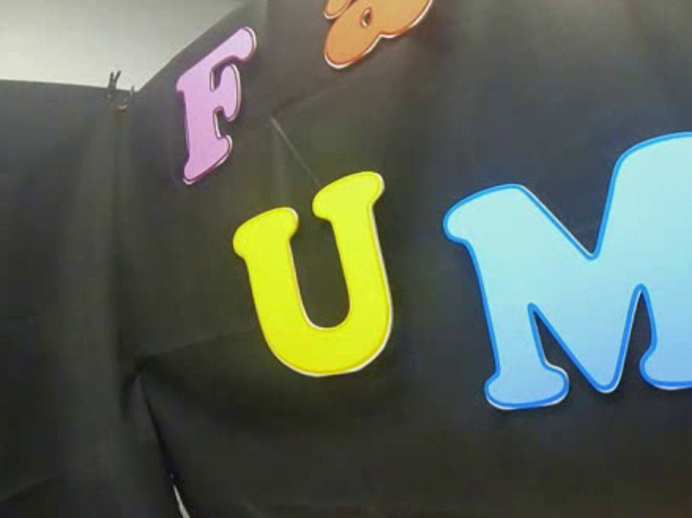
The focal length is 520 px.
Find which of the spot at pixel (464, 298) and the spot at pixel (265, 388) lies farther from the camera. -> the spot at pixel (265, 388)
Which is closest to the camera between the spot at pixel (558, 150) and the spot at pixel (651, 414)? -> the spot at pixel (651, 414)
Estimate the distance from the camera to the spot at pixel (571, 328). Answer in mm. -> ~496 mm
Depth to the spot at pixel (221, 419), please. Answer in mm. -> ~872 mm
I'd like the distance from the camera to the spot at pixel (533, 315). Answer in mm. -> ~528 mm
In the actual world, the spot at pixel (464, 298) is how far from the spot at pixel (558, 150)? Answer in mm. -> ~229 mm
The spot at pixel (571, 328) is how far from the spot at pixel (221, 419)? Answer in mm. -> ~659 mm
